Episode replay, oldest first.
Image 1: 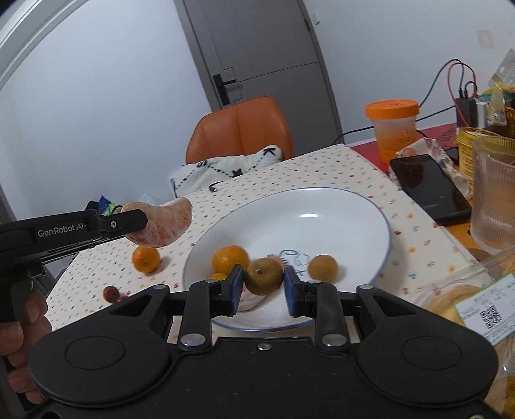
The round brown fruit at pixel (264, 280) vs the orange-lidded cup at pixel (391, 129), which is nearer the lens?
round brown fruit
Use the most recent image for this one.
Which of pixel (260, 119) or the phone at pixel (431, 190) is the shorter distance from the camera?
phone at pixel (431, 190)
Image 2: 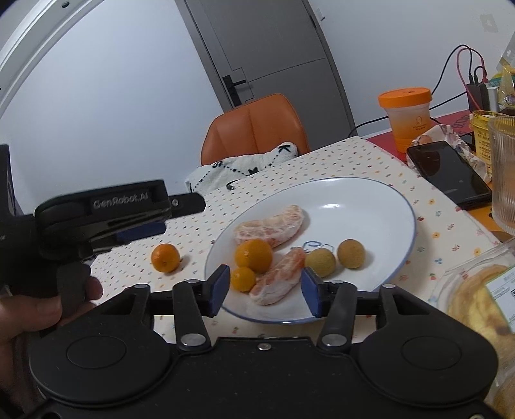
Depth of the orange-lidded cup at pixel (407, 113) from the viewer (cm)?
32.3
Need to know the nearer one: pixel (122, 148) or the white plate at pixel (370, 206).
white plate at pixel (370, 206)
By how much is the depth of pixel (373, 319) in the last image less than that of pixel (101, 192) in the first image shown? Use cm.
158.9
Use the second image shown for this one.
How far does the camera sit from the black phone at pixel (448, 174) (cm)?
23.9
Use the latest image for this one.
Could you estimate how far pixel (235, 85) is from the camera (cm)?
152.3
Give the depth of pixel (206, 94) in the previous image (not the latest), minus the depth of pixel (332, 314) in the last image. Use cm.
145.3
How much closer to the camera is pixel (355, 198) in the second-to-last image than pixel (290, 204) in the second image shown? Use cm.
5.5
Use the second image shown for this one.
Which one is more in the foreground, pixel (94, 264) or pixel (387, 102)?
pixel (387, 102)
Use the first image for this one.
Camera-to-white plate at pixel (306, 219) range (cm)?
29.4
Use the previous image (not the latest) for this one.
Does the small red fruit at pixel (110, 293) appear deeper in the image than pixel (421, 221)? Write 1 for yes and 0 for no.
1
